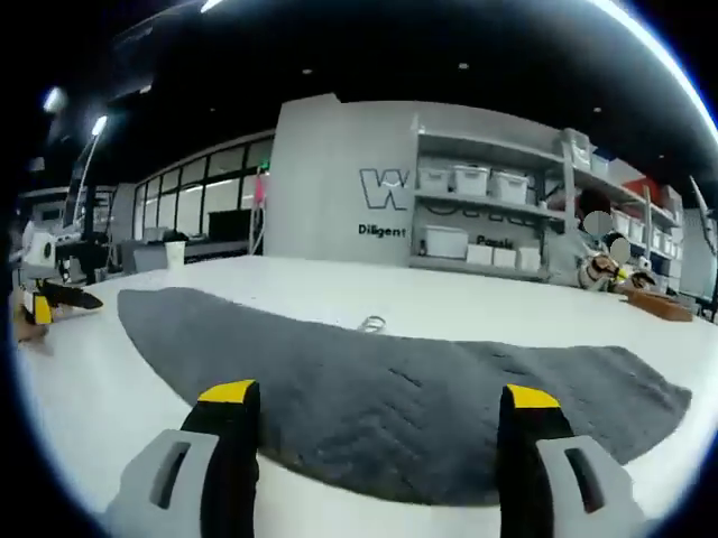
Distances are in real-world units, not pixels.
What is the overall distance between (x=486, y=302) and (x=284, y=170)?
2.779 meters

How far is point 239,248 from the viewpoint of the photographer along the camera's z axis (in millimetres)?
2512

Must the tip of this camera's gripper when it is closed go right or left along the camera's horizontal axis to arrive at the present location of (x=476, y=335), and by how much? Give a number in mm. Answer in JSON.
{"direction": "right", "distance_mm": 125}

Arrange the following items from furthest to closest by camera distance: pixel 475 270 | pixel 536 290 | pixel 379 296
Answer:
pixel 475 270
pixel 536 290
pixel 379 296

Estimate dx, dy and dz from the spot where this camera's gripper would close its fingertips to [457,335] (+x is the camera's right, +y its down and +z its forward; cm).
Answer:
(9.7, 1.6, 15.9)

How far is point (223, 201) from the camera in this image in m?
3.364

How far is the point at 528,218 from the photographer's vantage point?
7.180ft

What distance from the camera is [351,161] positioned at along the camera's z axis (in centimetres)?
246.7

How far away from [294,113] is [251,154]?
127.7 centimetres

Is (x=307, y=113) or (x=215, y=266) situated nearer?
(x=215, y=266)

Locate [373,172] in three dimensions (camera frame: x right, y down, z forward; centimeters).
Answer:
(0.0, -120.7, 245.8)

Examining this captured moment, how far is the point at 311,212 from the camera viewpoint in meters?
2.578

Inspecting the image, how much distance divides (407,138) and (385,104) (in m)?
0.556

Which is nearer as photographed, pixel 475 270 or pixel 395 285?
pixel 395 285

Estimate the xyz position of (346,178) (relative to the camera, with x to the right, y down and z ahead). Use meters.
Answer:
(-0.305, -1.152, 2.513)

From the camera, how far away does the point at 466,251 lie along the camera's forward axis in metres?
2.052

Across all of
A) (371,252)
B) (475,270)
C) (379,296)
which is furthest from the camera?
(371,252)

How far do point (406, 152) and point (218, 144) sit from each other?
3421mm

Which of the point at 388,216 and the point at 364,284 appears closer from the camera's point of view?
the point at 364,284

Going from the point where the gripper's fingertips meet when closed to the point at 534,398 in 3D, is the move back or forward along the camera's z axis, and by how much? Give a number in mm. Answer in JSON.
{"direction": "back", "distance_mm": 47}

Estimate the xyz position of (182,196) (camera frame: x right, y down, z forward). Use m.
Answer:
(-3.913, -1.719, 3.477)

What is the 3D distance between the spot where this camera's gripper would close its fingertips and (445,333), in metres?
0.186

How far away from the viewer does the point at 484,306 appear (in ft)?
1.378

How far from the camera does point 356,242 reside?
262.8 cm

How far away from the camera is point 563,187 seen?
1979mm

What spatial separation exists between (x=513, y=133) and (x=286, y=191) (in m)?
2.809

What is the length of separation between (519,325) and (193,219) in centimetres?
504.8
